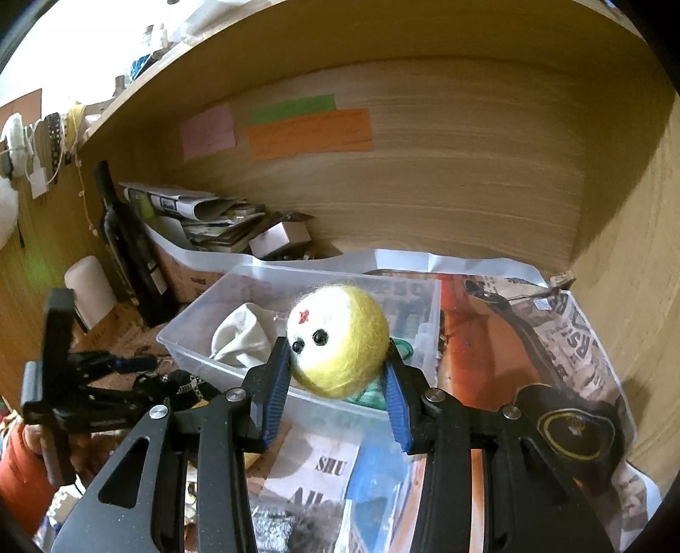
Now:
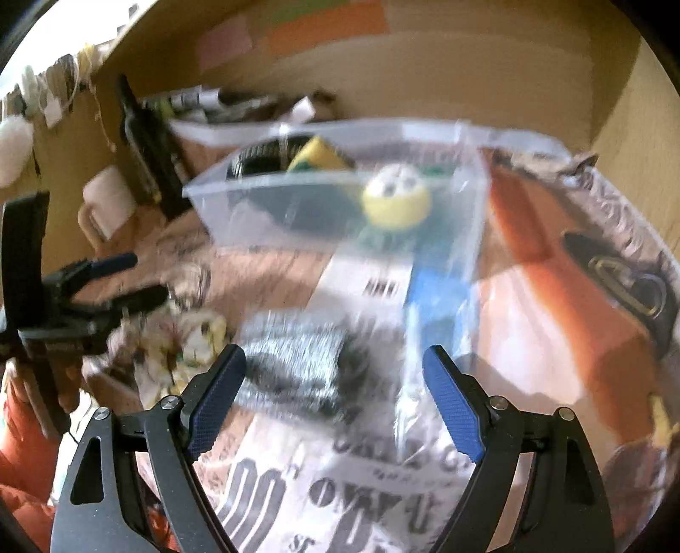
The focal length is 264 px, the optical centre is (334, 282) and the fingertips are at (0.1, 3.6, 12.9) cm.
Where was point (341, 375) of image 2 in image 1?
[290, 548]
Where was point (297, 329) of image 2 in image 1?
[259, 512]
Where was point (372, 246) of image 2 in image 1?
[325, 422]
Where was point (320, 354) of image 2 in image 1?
[276, 534]
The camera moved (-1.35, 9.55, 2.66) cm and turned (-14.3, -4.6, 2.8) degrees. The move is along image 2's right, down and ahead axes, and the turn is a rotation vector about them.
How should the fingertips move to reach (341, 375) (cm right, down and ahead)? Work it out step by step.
In image 1: (290, 548)
Lens distortion: too large to triangulate
Depth ≈ 11.3 cm
Right of the camera ≈ 0.3 cm
Down from the camera ≈ 4.2 cm
Offset = (right, down, depth) - fingertips = (0.3, 4.2, 11.3) - (0.1, 3.6, 12.9) = (0.2, 0.6, -1.6) cm
Is that point where the fingertips would close? yes
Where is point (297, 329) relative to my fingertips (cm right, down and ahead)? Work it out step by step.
In image 1: (259, 512)
Lens distortion: too large to triangulate
Depth ≈ 12.7 cm
Right of the camera = (x - centre x) * depth / focal length = (297 - 334) * 12.7 / 264 = -1.8 cm
Down from the camera = (y - centre y) * depth / focal length = (329 - 282) * 12.7 / 264 = 2.3 cm
Offset = (right, down, depth) - fingertips = (-1.8, 2.3, 12.7) - (0.1, 3.6, 12.9) = (-1.9, -1.3, -0.2) cm
Is that point where the fingertips would close? maybe
